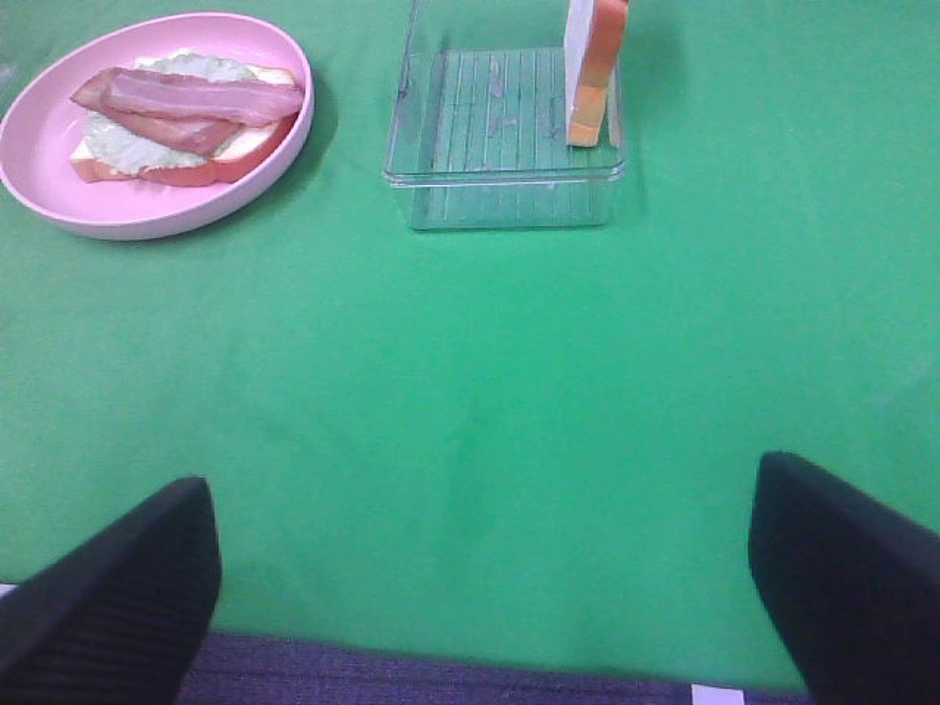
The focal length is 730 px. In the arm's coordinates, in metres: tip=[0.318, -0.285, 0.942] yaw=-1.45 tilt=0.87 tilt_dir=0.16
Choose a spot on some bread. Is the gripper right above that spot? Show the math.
Bread: pixel (595, 28)
Going straight down, the gripper lands at: (483, 647)
Error right in the picture ≈ 0.065 m
Error up in the picture ≈ 0.294 m
Picture right, in the arm's axes = (cos(yaw), sin(yaw)) = (cos(-1.45), sin(-1.45)) = (0.121, -0.993)
Picture up, in the arm's axes = (-sin(yaw), cos(yaw)) = (0.993, 0.121)
Move = error right × picture right + error up × picture up = 0.065 × (0.121, -0.993) + 0.294 × (0.993, 0.121) = (0.300, -0.029) m
New position = tip + move = (0.318, -0.285) + (0.300, -0.029) = (0.618, -0.314) m
Length of the move = √(0.300² + (-0.029)²) = 0.301 m
Lined up (within 0.02 m)? 0.301 ≥ 0.02, so no
